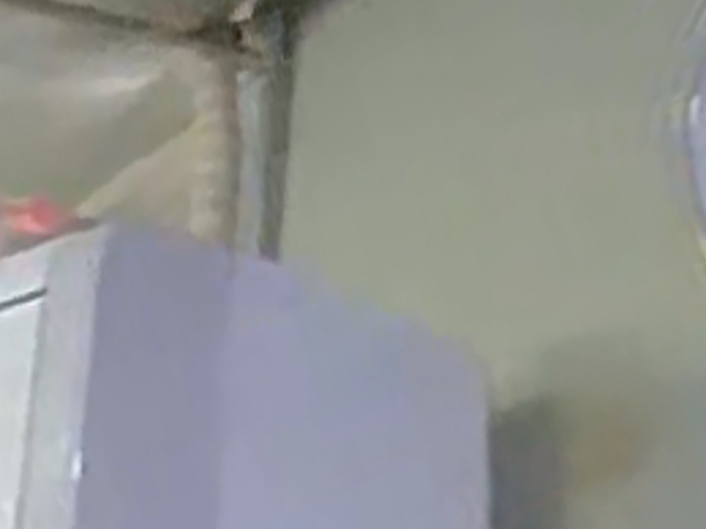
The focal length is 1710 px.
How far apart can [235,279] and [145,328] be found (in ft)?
0.249

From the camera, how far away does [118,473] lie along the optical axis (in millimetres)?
1277

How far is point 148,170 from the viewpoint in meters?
2.322

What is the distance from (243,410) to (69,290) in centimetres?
18.7

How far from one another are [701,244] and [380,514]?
0.339 meters

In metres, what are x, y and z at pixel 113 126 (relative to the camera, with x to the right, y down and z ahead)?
(-0.362, -0.208, 2.573)

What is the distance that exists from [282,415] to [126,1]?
1022mm

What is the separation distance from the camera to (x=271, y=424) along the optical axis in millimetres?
1314

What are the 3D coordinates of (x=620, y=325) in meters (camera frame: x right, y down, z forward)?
(0.226, 0.052, 1.451)

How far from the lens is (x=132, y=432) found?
1273 millimetres

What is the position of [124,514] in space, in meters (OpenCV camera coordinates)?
(-0.170, 0.185, 1.288)

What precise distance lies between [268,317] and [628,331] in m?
0.335

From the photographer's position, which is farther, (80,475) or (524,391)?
(524,391)

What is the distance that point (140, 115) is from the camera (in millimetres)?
2579

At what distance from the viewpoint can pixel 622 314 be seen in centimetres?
144.5

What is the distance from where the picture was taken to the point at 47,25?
2.298 m

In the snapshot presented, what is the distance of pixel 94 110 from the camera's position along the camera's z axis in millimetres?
2525

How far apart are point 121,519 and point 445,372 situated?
0.280 metres

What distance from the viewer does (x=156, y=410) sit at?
1.278 metres

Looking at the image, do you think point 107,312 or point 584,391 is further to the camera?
point 584,391
